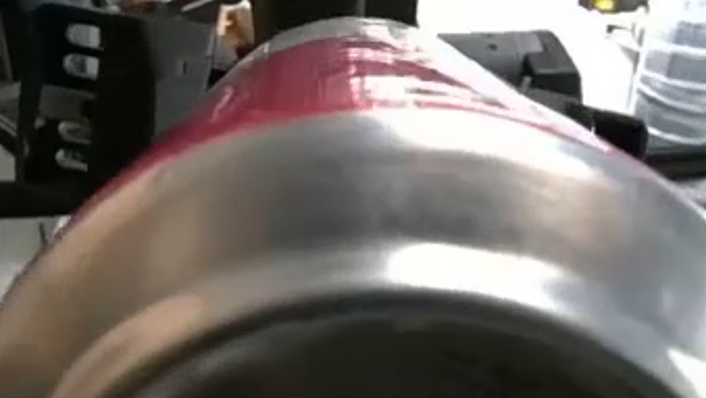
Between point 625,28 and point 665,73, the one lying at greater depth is point 625,28.
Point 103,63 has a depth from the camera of 0.2 m.
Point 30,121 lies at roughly 0.2 m from the camera.
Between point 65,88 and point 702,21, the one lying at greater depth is point 702,21.
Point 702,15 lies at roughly 2.4 m from the camera.
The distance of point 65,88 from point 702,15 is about 2.6 m.
